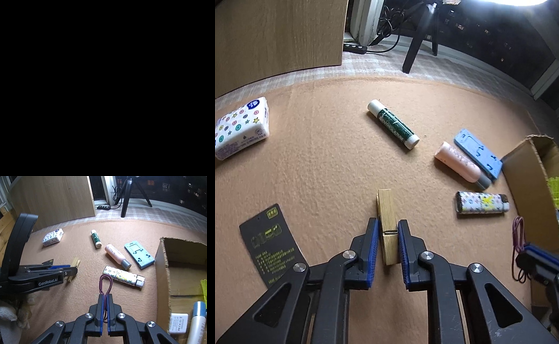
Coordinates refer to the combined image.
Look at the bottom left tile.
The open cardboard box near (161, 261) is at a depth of 13.2 cm.
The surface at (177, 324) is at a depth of 8.3 cm.
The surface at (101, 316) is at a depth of 7.4 cm.
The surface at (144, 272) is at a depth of 17.8 cm.
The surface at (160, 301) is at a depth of 11.9 cm.
